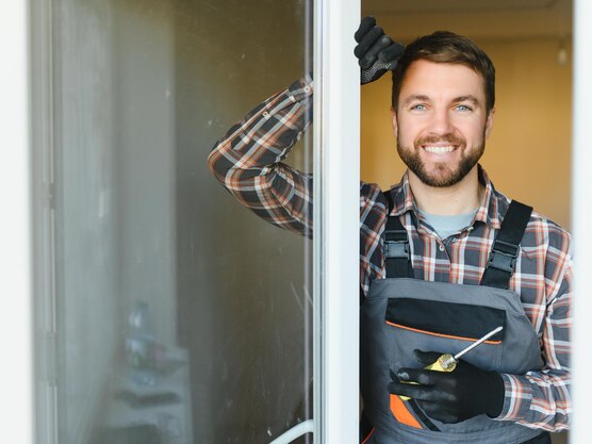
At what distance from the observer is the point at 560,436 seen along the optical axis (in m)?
2.90

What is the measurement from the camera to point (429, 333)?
4.18ft

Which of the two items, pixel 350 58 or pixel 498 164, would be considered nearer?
pixel 350 58

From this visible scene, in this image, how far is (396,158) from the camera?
3.37 m

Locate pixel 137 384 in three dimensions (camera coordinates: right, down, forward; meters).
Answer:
(-0.25, 0.26, 1.08)

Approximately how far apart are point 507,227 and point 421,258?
182 millimetres

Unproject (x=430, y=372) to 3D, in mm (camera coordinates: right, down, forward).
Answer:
(241, 269, 1196)

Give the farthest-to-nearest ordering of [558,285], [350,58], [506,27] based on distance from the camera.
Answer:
1. [506,27]
2. [558,285]
3. [350,58]

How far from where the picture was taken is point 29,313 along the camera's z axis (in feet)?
3.35

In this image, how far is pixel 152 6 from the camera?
107 cm

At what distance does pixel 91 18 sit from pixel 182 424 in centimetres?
67

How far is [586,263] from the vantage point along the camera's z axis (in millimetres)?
478

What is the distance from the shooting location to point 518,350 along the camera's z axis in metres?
1.30

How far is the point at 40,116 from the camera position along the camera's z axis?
3.36ft

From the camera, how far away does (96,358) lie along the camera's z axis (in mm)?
1079

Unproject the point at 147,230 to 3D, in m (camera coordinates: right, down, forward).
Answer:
(-0.24, 0.01, 1.08)

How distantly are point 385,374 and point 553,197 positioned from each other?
7.34ft

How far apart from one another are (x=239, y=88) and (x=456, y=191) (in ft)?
1.90

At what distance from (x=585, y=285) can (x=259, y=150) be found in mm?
824

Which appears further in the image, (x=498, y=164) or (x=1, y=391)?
(x=498, y=164)

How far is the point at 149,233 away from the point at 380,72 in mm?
484

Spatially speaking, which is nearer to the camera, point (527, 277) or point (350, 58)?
point (350, 58)

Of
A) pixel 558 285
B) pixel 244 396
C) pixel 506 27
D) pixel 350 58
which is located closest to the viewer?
pixel 350 58
